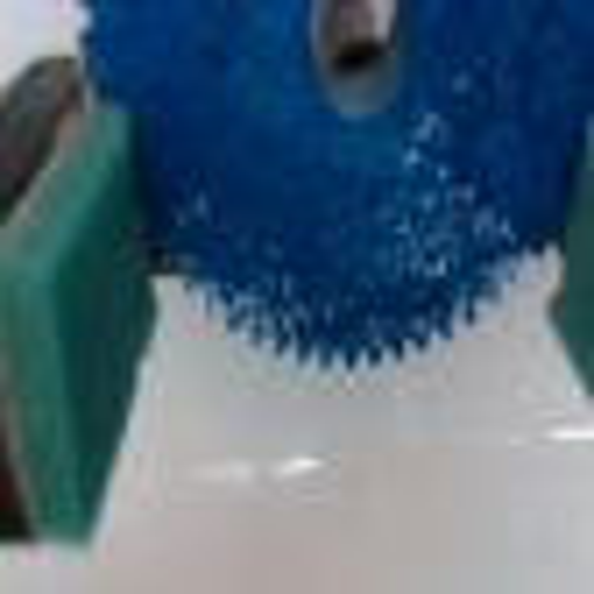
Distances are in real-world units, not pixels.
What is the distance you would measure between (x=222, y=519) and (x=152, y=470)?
0.056m

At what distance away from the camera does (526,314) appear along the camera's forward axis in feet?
0.982

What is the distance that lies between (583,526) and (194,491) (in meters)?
0.281

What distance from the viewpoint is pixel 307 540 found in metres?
0.336

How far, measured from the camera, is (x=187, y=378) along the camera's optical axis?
293 millimetres

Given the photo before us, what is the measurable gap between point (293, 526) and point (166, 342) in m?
0.148

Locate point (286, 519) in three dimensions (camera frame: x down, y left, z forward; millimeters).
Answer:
(142, 9, 328)

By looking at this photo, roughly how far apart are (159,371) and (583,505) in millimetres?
308

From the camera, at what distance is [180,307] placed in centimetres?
28.4

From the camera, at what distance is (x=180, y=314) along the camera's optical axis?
0.285m

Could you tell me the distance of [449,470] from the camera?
0.323m

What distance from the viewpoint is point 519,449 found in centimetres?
32.4

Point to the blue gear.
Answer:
(321, 180)

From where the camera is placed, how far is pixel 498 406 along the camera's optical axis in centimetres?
31.3

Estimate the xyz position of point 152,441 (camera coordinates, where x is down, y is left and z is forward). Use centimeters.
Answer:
(8.5, 8.8, 30.5)
